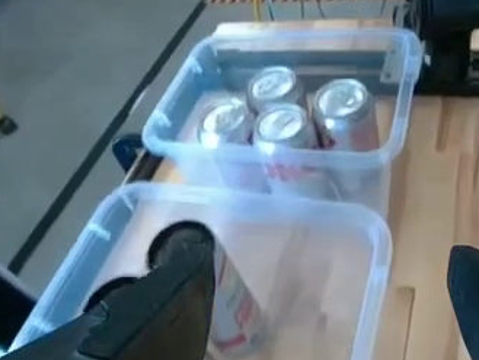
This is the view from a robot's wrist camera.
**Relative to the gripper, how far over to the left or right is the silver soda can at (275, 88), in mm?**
Just about 28 millimetres to the left.

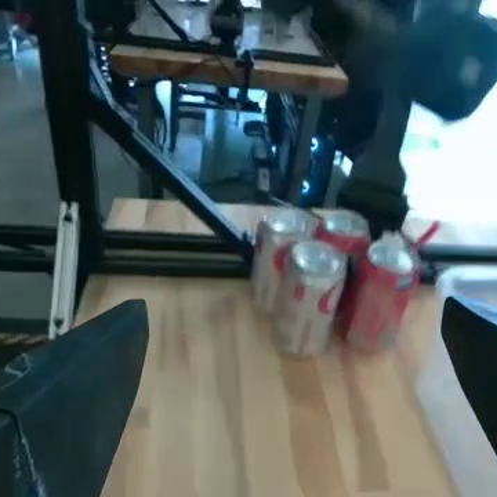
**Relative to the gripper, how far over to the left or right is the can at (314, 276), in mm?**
Just about 37 millimetres to the right.

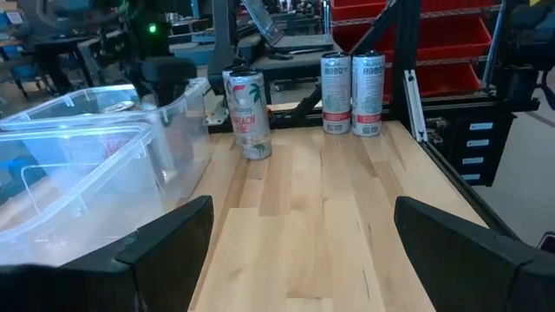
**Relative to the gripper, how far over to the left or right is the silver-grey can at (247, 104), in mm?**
Just about 66 millimetres to the left.

